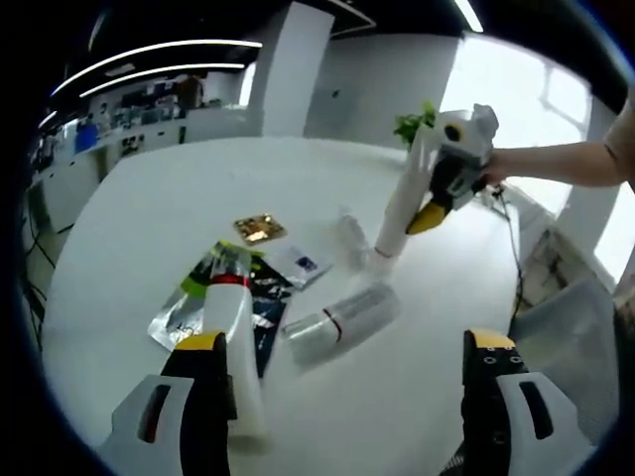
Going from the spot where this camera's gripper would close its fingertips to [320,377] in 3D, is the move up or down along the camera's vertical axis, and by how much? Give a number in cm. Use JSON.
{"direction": "down", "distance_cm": 5.8}

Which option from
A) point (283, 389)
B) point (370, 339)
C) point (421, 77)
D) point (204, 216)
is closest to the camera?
point (283, 389)

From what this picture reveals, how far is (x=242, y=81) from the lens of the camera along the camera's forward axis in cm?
312.5

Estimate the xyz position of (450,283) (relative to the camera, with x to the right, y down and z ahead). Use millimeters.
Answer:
(174, 59, 286)

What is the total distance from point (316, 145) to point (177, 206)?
77.8 centimetres

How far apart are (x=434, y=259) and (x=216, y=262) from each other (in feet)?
1.044

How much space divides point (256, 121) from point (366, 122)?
2049 mm

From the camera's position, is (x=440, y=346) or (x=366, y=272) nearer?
(x=440, y=346)

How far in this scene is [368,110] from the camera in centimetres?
243.6

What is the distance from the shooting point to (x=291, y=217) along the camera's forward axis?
13.29 inches

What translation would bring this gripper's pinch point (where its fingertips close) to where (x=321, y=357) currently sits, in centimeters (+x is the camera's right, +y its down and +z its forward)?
(-1.1, 4.7, 3.9)

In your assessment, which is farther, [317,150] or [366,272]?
[317,150]

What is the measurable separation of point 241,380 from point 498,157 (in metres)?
0.383

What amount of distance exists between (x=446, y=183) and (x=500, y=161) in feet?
0.371

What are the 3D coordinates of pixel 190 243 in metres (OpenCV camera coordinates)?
(-0.198, -0.001, 0.233)

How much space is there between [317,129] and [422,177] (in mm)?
3403

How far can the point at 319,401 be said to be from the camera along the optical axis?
13.0 cm

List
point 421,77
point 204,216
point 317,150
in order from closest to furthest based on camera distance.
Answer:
point 204,216 < point 317,150 < point 421,77

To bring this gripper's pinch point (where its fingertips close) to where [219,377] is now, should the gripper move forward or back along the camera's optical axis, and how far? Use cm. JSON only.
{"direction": "back", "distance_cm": 6.1}

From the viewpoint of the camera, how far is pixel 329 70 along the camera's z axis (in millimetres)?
2482

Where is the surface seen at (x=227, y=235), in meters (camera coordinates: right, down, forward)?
(-0.152, -0.012, 0.264)

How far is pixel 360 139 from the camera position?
2698 mm

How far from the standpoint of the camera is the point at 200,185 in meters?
0.369

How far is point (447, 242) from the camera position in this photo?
1.296ft

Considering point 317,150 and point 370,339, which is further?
point 317,150

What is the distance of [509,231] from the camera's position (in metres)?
0.623

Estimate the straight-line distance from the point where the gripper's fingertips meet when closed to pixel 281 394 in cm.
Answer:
7.6
